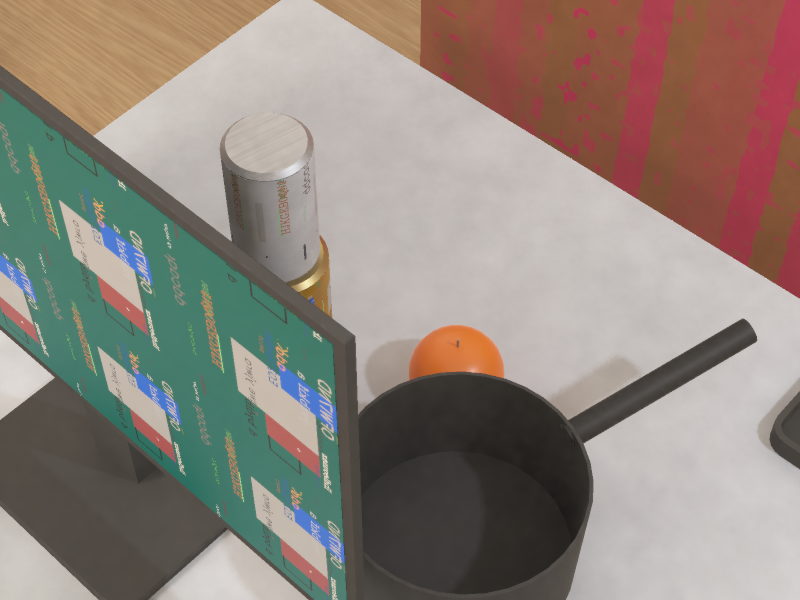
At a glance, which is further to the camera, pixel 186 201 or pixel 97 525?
pixel 186 201

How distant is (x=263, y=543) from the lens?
110.8cm

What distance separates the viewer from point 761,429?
133.2 cm

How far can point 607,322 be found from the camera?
1403mm

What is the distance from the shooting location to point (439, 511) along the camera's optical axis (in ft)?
4.190

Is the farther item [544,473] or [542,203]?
[542,203]

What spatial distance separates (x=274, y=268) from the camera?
1.130 metres

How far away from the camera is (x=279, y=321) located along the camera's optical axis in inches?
33.32

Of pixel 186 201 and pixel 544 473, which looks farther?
pixel 186 201

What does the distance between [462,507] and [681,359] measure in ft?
0.730

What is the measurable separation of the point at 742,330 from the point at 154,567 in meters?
0.509

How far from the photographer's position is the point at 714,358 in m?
1.214

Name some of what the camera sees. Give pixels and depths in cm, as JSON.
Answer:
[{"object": "can", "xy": [272, 192], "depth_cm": 106.4}]

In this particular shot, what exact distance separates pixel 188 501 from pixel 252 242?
0.276 m

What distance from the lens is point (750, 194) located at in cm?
172.8

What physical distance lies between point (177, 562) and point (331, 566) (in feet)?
0.820

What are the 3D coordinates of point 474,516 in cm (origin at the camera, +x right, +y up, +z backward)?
(6.2, -18.0, -127.4)

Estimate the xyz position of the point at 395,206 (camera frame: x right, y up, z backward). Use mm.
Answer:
(-4, 91, -1488)
